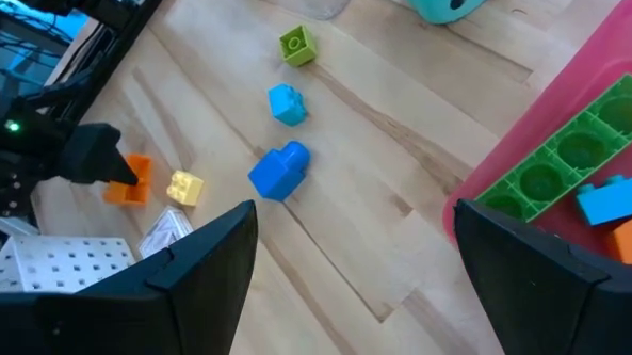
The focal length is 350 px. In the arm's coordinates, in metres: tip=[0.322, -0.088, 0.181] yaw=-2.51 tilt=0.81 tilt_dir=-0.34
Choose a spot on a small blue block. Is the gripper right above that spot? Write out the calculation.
Small blue block: at (615, 198)
Going straight down, the gripper lands at: (470, 244)
Offset right in the image ≈ 0.088 m
Offset up in the image ≈ 0.022 m
Image right, in the arm's axes = (cos(yaw), sin(yaw)) = (cos(-2.51), sin(-2.51)) = (-0.807, -0.590)
Image up, in the arm's axes = (-sin(yaw), cos(yaw)) = (0.590, -0.807)
Move = offset right × image right + offset up × image up = 0.088 × (-0.807, -0.590) + 0.022 × (0.590, -0.807) = (-0.058, -0.070) m
Target = tip + move = (0.322, -0.088) + (-0.058, -0.070) = (0.264, -0.158) m
Length of the move = √((-0.058)² + (-0.070)²) = 0.091 m
Lined up (within 0.02 m)? 0.091 ≥ 0.02, so no
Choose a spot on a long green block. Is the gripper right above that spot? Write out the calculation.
Long green block: at (572, 147)
Going straight down, the gripper lands at: (470, 244)
Offset right in the image ≈ 0.073 m
Offset up in the image ≈ 0.058 m
Image right, in the arm's axes = (cos(yaw), sin(yaw)) = (cos(-2.51), sin(-2.51)) = (-0.807, -0.590)
Image up, in the arm's axes = (-sin(yaw), cos(yaw)) = (0.590, -0.807)
Move = offset right × image right + offset up × image up = 0.073 × (-0.807, -0.590) + 0.058 × (0.590, -0.807) = (-0.025, -0.090) m
Target = tip + move = (0.322, -0.088) + (-0.025, -0.090) = (0.297, -0.178) m
Length of the move = √((-0.025)² + (-0.090)²) = 0.093 m
Lined up (within 0.02 m)? 0.093 ≥ 0.02, so no
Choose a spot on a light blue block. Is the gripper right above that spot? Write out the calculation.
Light blue block: at (287, 103)
Going straight down, the gripper lands at: (470, 244)
Offset right in the image ≈ -0.148 m
Offset up in the image ≈ 0.136 m
Image right, in the arm's axes = (cos(yaw), sin(yaw)) = (cos(-2.51), sin(-2.51)) = (-0.807, -0.590)
Image up, in the arm's axes = (-sin(yaw), cos(yaw)) = (0.590, -0.807)
Move = offset right × image right + offset up × image up = -0.148 × (-0.807, -0.590) + 0.136 × (0.590, -0.807) = (0.200, -0.022) m
Target = tip + move = (0.322, -0.088) + (0.200, -0.022) = (0.522, -0.110) m
Length of the move = √(0.200² + (-0.022)²) = 0.201 m
Lined up (within 0.02 m)? 0.201 ≥ 0.02, so no
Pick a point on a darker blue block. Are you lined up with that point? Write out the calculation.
Darker blue block: at (279, 173)
Going straight down, the gripper lands at: (470, 244)
Offset right in the image ≈ -0.155 m
Offset up in the image ≈ 0.068 m
Image right, in the arm's axes = (cos(yaw), sin(yaw)) = (cos(-2.51), sin(-2.51)) = (-0.807, -0.590)
Image up, in the arm's axes = (-sin(yaw), cos(yaw)) = (0.590, -0.807)
Move = offset right × image right + offset up × image up = -0.155 × (-0.807, -0.590) + 0.068 × (0.590, -0.807) = (0.165, 0.037) m
Target = tip + move = (0.322, -0.088) + (0.165, 0.037) = (0.487, -0.051) m
Length of the move = √(0.165² + 0.037²) = 0.169 m
Lined up (within 0.02 m)? 0.169 ≥ 0.02, so no
